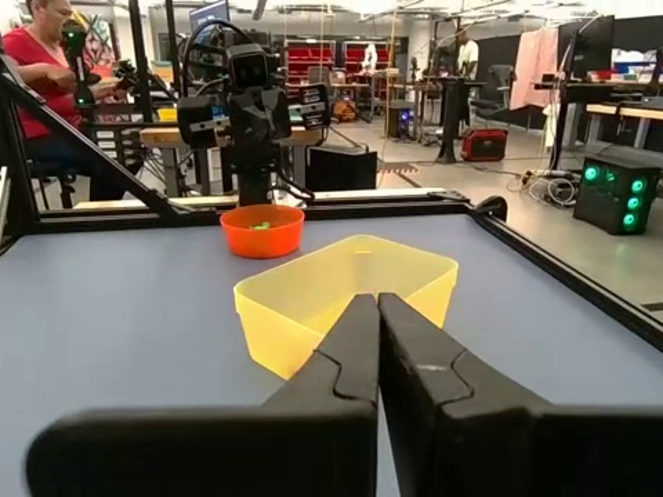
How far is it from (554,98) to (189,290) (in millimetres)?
4241

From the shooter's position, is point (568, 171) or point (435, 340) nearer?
point (435, 340)

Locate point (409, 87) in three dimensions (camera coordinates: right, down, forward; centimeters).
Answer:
(92.8, -191.5, 534.2)

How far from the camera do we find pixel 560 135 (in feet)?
12.835

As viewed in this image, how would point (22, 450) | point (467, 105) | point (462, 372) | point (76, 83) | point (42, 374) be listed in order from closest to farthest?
point (462, 372)
point (22, 450)
point (42, 374)
point (76, 83)
point (467, 105)

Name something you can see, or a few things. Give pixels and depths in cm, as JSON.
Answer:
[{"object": "orange bowl", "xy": [260, 238], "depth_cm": 59.3}]

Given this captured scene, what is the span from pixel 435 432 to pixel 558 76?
4.467 meters

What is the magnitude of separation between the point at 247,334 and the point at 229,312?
94mm

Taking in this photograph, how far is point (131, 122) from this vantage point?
6.644 ft

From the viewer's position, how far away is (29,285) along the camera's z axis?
0.528 meters

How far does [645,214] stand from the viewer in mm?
3166

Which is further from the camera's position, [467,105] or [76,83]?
[467,105]

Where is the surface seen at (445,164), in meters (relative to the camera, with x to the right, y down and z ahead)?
(1.339, -0.983, 5.285)

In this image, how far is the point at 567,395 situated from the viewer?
348 mm

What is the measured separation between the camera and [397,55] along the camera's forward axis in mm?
5371

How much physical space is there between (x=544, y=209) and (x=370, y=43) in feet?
9.348

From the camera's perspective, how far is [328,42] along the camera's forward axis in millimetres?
5189

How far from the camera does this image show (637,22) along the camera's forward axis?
4377mm
